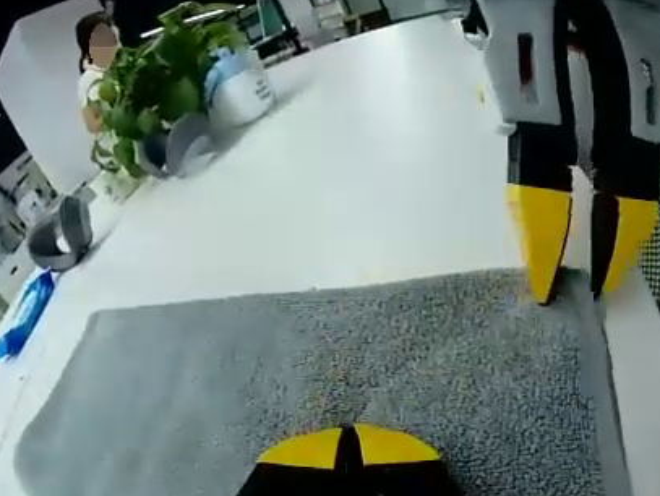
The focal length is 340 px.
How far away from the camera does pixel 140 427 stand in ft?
0.52

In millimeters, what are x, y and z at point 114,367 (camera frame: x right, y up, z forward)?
(-167, -86, 213)

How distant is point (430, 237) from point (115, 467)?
0.766ft

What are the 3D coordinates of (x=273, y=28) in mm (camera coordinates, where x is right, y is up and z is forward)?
(-337, 1215, 1601)

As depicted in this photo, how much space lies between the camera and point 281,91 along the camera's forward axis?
76.5 centimetres

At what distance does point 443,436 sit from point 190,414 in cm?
12.9

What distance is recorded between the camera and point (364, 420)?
0.12m

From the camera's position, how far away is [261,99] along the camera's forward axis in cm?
59.2

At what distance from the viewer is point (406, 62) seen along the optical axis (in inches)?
22.17

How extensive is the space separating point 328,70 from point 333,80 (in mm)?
163

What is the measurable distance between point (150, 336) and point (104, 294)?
164 mm

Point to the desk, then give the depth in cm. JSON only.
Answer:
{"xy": [341, 185], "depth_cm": 27.4}

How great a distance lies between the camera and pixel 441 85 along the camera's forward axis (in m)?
0.39

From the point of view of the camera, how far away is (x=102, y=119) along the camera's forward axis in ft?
1.80

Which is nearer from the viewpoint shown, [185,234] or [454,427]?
[454,427]

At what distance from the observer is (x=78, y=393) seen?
8.34 inches

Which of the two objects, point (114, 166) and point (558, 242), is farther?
point (114, 166)

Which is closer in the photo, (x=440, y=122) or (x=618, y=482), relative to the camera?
(x=618, y=482)

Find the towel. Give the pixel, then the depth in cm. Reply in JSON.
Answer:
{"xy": [341, 363], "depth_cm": 13.6}
